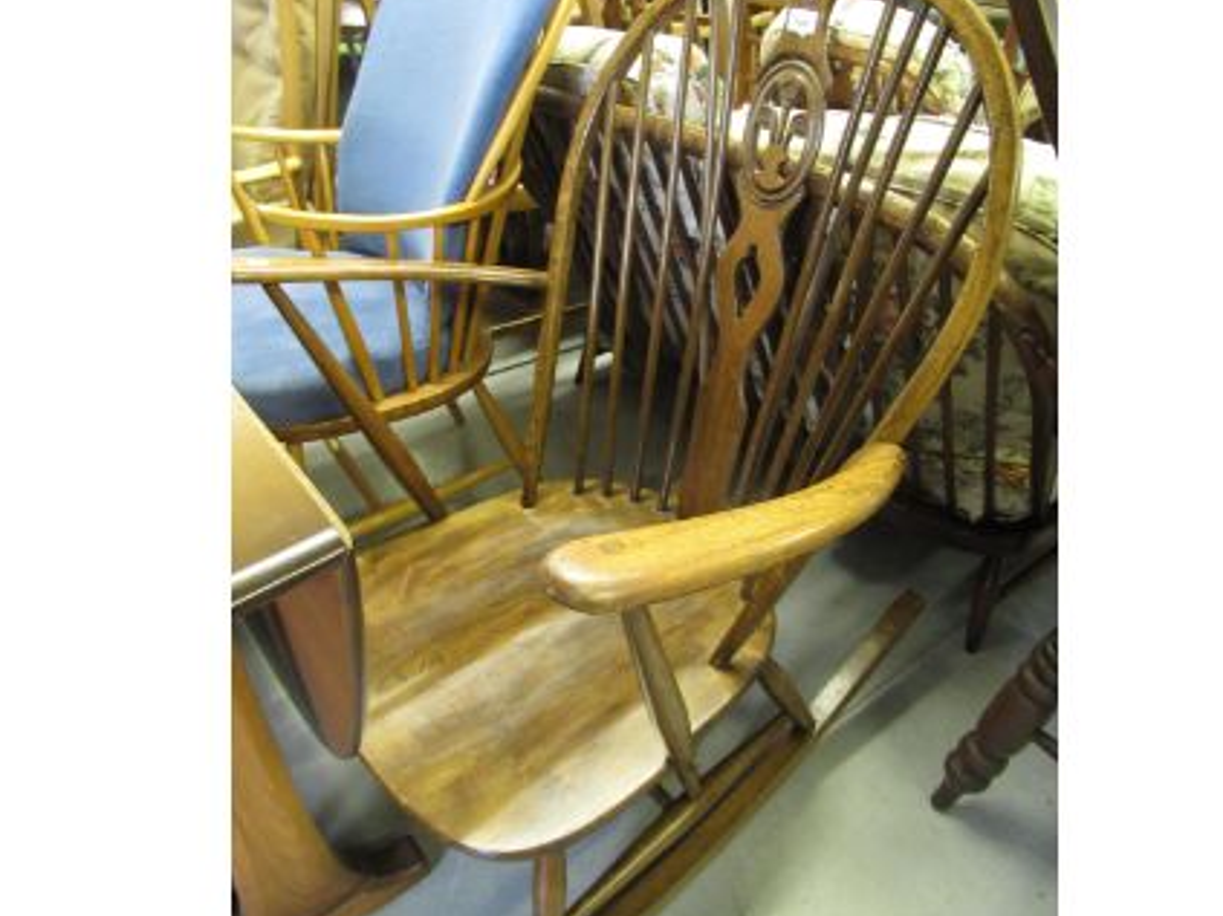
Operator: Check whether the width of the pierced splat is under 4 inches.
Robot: Yes
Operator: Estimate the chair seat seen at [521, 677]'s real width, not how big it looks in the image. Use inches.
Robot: About 17.9 inches
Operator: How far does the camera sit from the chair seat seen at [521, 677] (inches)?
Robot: About 40.6 inches
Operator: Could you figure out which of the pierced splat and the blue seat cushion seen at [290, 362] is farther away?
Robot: The blue seat cushion
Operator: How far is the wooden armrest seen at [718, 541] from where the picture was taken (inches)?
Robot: About 28.6 inches
